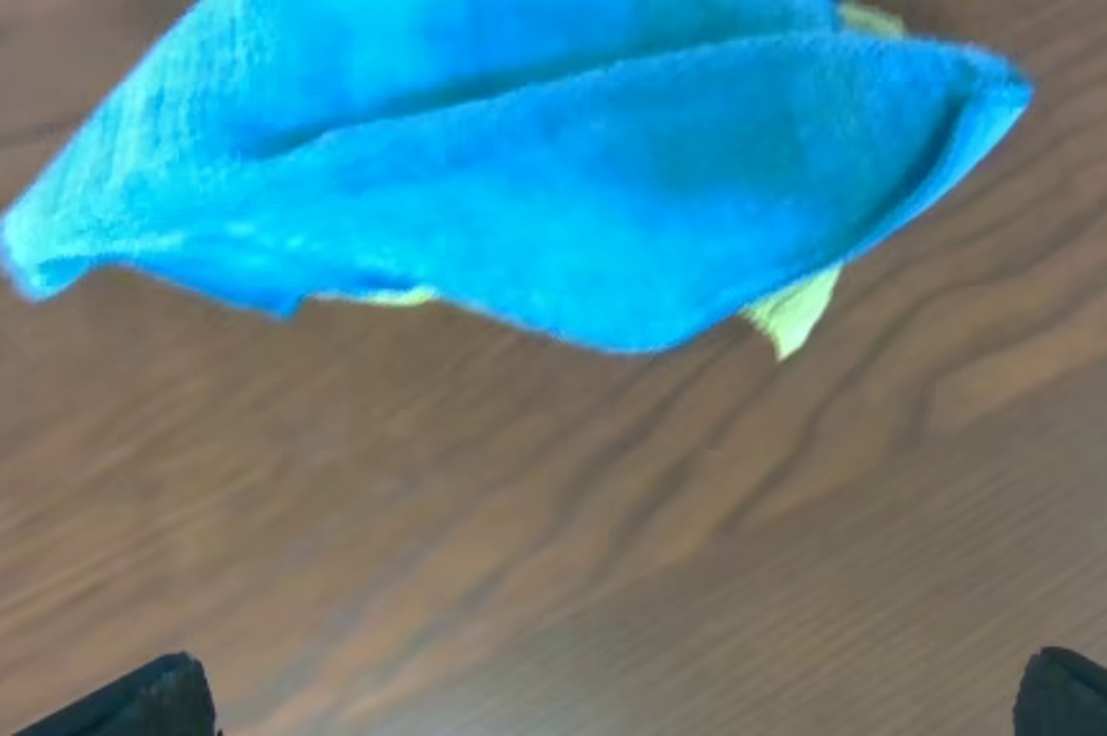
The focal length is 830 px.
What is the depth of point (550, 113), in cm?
23.9
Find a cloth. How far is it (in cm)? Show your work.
Pixel: (589, 141)
Endpoints: (60, 155), (983, 155)
Size in the image = 983 - 60 = 923 px
True size ~ 26.5 cm
Distance from the camera = focal length * true size / size in the image = 830 * 26.5 / 923 = 23.8 cm
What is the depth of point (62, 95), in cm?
30.3
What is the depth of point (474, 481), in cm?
28.1
